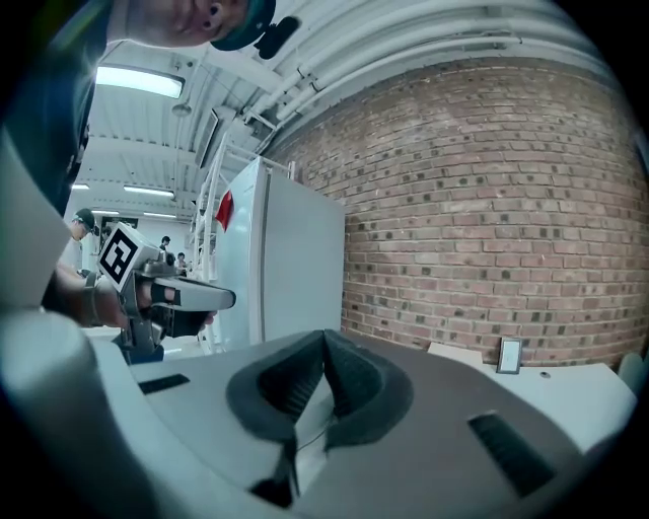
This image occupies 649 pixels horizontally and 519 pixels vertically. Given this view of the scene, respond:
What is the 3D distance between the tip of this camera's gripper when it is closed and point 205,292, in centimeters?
14.9

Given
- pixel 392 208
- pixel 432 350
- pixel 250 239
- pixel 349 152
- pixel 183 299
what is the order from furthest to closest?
pixel 349 152 > pixel 392 208 > pixel 432 350 > pixel 250 239 > pixel 183 299

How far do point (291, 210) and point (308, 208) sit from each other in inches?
3.75

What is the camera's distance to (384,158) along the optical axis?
757 millimetres

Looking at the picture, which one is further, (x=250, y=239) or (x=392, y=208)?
(x=392, y=208)

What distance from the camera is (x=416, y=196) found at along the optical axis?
26.05 inches

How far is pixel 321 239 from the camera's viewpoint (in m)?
0.71

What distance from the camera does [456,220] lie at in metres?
0.55

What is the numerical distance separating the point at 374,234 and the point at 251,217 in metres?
0.62

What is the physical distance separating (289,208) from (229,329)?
1.915 feet

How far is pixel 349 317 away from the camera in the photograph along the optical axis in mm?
895

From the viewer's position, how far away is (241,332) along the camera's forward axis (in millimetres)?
481

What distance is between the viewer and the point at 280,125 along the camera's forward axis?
3.930 ft

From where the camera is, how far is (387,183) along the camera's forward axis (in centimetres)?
75.4

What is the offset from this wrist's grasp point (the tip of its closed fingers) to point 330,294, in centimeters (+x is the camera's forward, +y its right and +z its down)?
(66.3, 4.1, 13.6)

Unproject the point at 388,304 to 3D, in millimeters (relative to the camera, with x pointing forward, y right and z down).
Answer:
(744, 340, 245)

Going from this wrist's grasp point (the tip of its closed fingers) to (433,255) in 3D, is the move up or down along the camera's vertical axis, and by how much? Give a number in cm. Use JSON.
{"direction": "up", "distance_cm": 6.0}

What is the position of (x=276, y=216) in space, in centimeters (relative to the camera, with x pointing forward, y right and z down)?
(51.4, -16.4, -14.4)

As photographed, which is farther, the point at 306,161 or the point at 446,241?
the point at 306,161

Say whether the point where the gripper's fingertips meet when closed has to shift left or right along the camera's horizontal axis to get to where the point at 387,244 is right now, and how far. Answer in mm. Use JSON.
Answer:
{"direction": "right", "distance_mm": 341}

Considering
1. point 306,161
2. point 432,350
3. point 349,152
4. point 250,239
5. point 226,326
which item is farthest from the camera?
point 306,161

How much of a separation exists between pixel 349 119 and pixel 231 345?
1.59 metres

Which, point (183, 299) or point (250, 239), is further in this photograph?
point (250, 239)

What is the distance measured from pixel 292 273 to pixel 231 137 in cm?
190.1

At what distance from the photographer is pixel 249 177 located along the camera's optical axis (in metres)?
0.46

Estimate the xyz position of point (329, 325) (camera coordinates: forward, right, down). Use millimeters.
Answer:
(774, 30, 363)

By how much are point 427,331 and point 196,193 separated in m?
5.04
